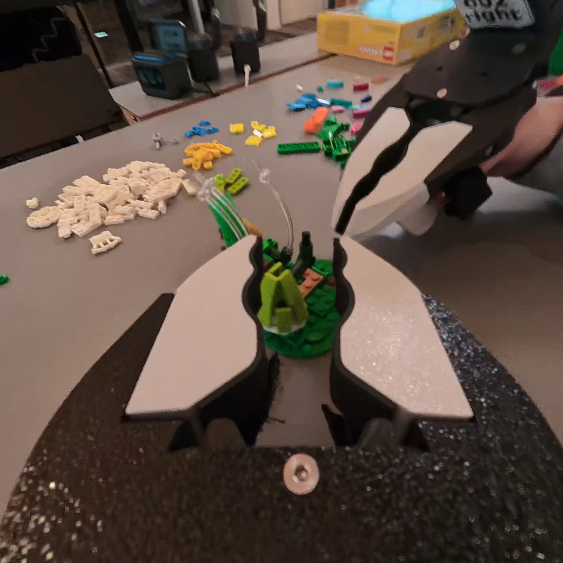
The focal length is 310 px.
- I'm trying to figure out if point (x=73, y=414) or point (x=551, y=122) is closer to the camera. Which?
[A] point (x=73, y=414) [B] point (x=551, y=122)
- A
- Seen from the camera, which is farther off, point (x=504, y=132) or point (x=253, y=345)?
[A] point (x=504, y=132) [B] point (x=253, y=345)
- A
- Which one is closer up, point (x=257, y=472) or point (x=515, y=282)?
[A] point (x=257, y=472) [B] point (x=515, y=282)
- A
